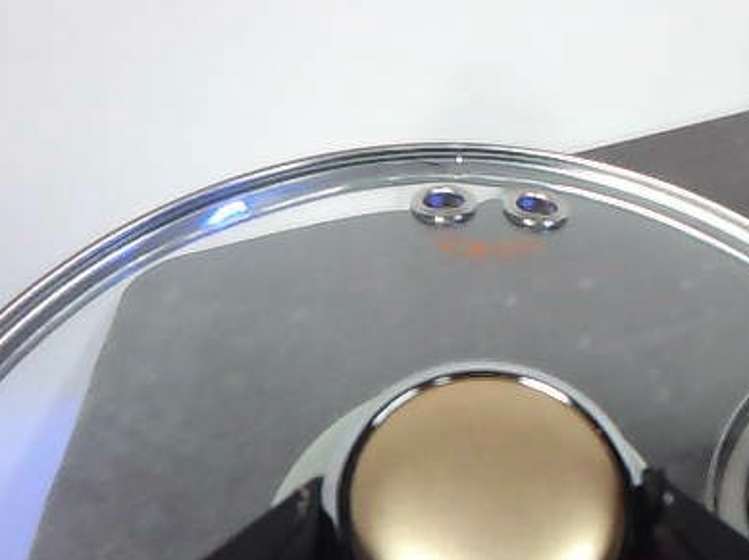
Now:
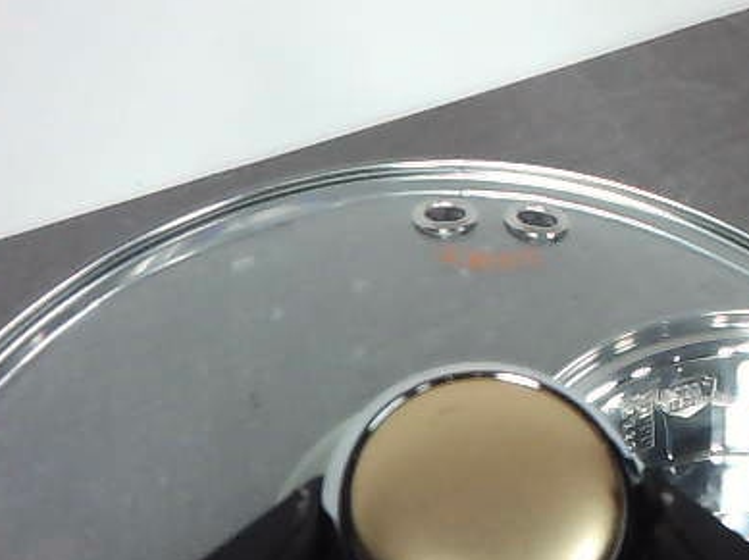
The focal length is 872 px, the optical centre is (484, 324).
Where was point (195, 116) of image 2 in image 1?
[452, 125]
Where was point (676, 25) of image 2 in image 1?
out of view
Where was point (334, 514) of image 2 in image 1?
on the gripper
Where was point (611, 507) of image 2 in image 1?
moved
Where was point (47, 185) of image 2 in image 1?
hidden
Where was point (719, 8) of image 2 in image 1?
out of view
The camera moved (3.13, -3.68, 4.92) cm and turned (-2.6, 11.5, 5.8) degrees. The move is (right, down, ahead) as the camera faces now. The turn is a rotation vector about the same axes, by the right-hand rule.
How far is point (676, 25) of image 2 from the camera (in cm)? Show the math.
Match in image 1: out of view, so can't triangulate
Estimated depth ≈ 86.1 cm
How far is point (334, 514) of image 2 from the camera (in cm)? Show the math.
Match in image 1: it moves with the camera, so can't triangulate
Estimated depth ≈ 11.7 cm
